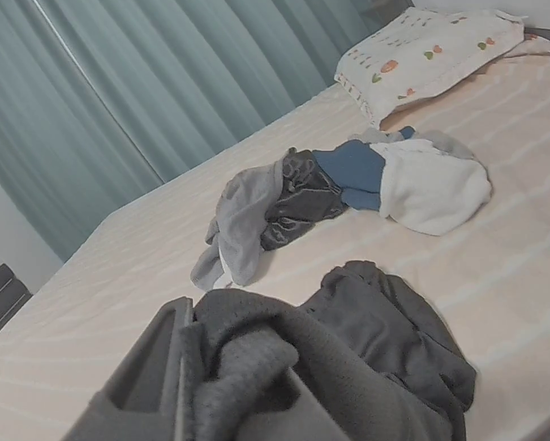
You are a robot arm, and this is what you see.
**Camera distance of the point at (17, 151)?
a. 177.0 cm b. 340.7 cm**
a

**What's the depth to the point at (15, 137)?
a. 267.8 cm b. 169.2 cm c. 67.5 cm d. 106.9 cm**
b

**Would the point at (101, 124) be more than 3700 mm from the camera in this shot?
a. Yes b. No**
b

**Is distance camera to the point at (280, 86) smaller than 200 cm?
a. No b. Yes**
b

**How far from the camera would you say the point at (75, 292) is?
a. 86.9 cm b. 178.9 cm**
a

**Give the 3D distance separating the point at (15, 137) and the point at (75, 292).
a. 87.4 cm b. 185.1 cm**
b

